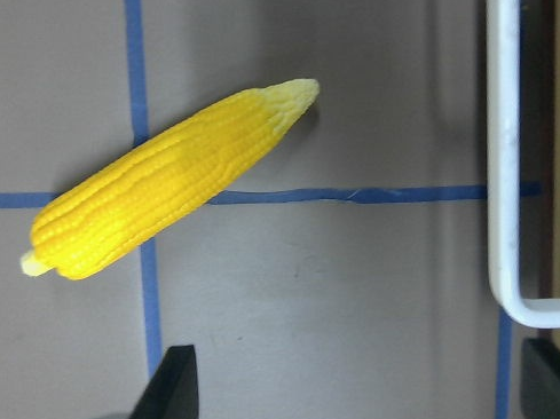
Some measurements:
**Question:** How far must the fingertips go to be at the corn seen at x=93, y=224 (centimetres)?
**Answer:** 18.2

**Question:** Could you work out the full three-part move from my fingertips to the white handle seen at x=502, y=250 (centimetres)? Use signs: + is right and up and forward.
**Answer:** 6.4, 1.5, 6.0

